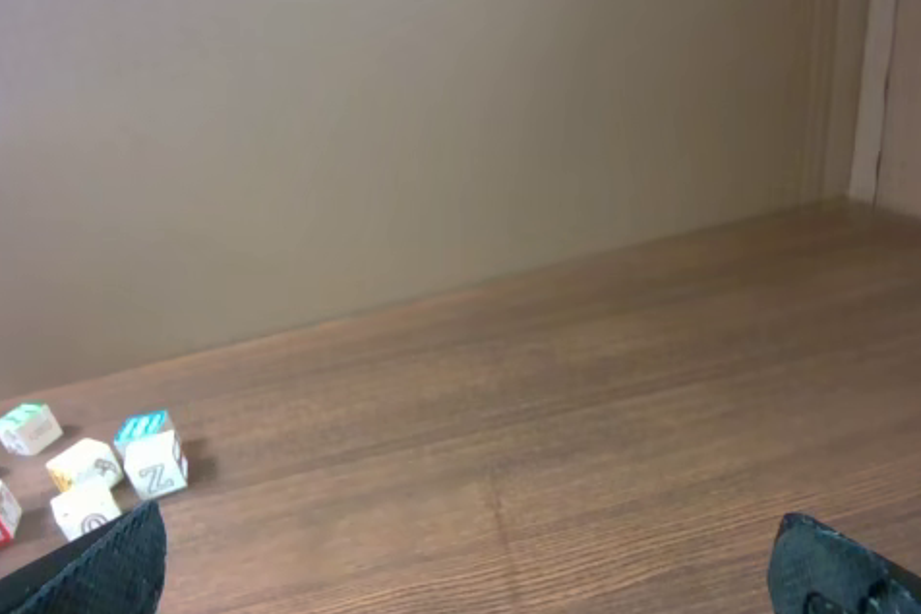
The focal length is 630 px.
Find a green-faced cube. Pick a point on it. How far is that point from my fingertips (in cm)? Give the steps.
Where the fingertips would meet: at (466, 542), depth: about 9.5 cm
Green-faced cube: at (29, 430), depth: about 49.3 cm
Ahead = object depth - fingertip depth = 49.3 - 9.5 = 39.8 cm
Right of the fingertips: about -34.7 cm
Down from the fingertips: about 5.9 cm
Total distance = sqrt(ahead^2 + right^2 + down^2) = sqrt(39.8^2 + (-34.7)^2 + 5.9^2) = 53.1 cm
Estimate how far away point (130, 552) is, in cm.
8.5
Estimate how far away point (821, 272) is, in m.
0.546
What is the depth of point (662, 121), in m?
0.633
